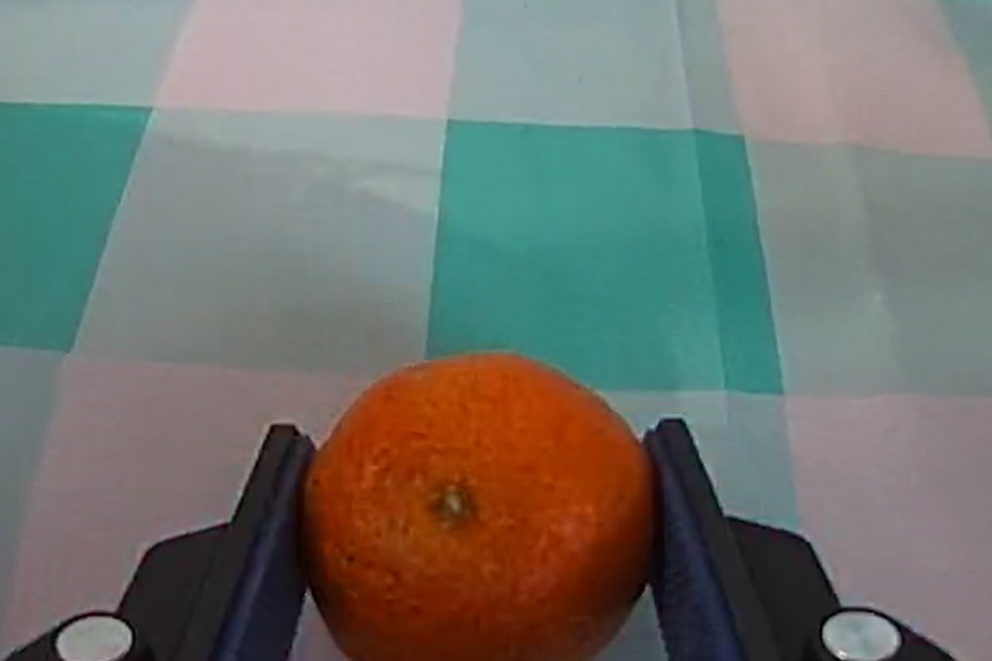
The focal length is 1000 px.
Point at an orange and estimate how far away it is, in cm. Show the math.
Position in the image: (472, 498)
Endpoints: (306, 526), (650, 526)
Size in the image = 650 - 306 = 344 px
Real size ~ 3.6 cm
Depth = focal length * real size / size in the image = 1000 * 3.6 / 344 = 10.5 cm
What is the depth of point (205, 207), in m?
0.17
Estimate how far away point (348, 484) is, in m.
0.10
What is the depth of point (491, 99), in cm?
18.9
